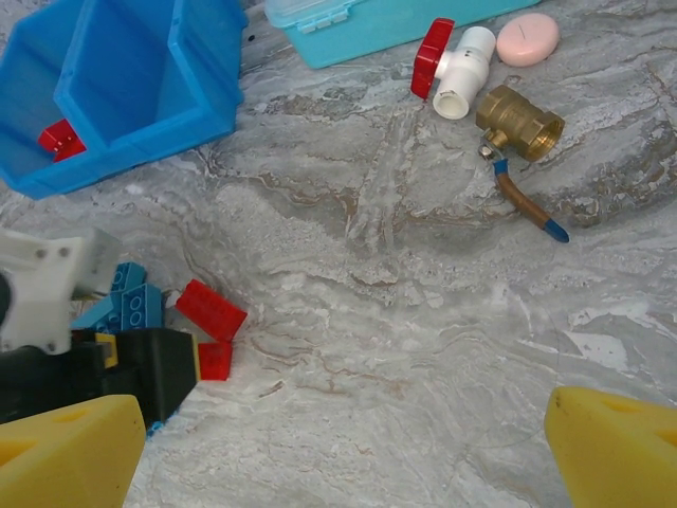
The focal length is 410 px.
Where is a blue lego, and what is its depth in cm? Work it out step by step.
Pixel: (142, 302)
Endpoints: (122, 306), (162, 306)
Size in pixels = 162 - 122 = 40 px
True size ≈ 4.0 cm
Depth = focal length * true size / size in pixels = 410 * 4.0 / 40 = 41.0 cm
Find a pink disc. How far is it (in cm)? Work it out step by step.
Pixel: (530, 37)
Endpoints: (497, 40), (557, 40)
Size in pixels = 557 - 497 = 60 px
True size ≈ 4.8 cm
Depth = focal length * true size / size in pixels = 410 * 4.8 / 60 = 32.8 cm
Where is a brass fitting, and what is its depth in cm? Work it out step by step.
Pixel: (509, 119)
Endpoints: (479, 104), (553, 146)
Size in pixels = sqrt((553 - 479)^2 + (146 - 104)^2) = 85 px
True size ≈ 6.4 cm
Depth = focal length * true size / size in pixels = 410 * 6.4 / 85 = 30.9 cm
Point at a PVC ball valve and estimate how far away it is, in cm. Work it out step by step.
Pixel: (461, 69)
Endpoints: (416, 60), (485, 78)
Size in pixels = sqrt((485 - 416)^2 + (78 - 60)^2) = 71 px
True size ≈ 6.1 cm
Depth = focal length * true size / size in pixels = 410 * 6.1 / 71 = 35.2 cm
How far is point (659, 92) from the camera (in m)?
0.30
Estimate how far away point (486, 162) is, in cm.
33.8
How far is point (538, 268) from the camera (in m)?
0.29
